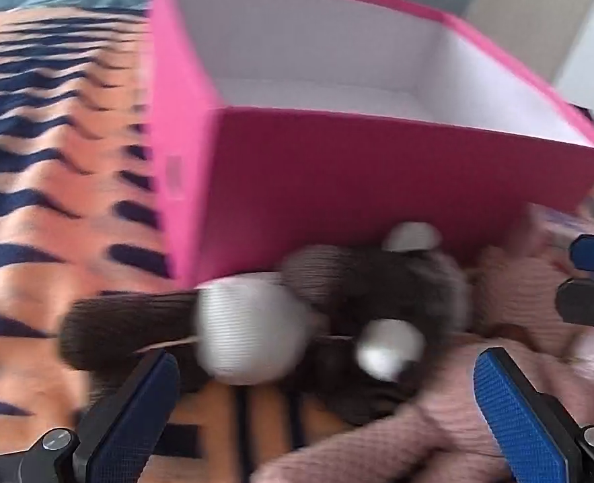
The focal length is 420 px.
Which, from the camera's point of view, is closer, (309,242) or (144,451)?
(144,451)

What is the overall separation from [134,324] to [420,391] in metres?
0.113

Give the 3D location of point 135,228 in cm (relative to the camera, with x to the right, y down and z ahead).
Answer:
(-8.6, -0.7, 21.0)

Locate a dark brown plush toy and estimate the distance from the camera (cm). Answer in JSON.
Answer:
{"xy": [326, 318], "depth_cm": 14.2}

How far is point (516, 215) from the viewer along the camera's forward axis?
20.8 centimetres

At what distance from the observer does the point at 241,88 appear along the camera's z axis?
335mm

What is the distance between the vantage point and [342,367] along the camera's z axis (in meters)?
0.150

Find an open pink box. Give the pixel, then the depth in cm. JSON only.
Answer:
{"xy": [380, 176], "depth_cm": 15.0}

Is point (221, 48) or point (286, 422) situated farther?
point (221, 48)

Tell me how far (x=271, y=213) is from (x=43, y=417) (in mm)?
121

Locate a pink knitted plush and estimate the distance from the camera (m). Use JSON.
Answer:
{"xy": [414, 446], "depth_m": 0.135}

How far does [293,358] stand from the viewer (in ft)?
0.496

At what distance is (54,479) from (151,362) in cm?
4.5

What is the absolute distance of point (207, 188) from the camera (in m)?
0.133

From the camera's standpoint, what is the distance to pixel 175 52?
152mm

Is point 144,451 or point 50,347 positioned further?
point 50,347

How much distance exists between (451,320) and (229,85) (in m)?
0.270

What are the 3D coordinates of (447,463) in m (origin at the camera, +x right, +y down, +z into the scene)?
(0.055, 0.084, 0.132)

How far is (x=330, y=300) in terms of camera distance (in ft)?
0.433

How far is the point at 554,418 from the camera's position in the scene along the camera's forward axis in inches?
2.75
